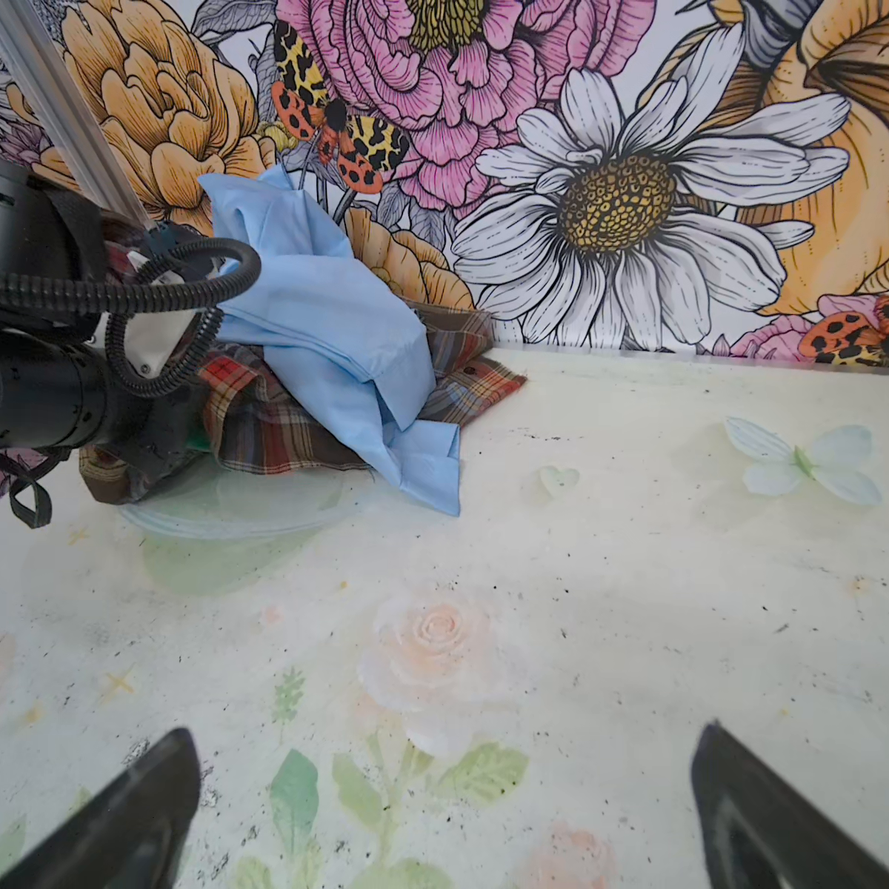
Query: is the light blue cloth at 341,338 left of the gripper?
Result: Yep.
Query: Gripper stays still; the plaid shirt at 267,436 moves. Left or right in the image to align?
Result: Right.
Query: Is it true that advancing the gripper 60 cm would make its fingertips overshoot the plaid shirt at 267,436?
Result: Yep.
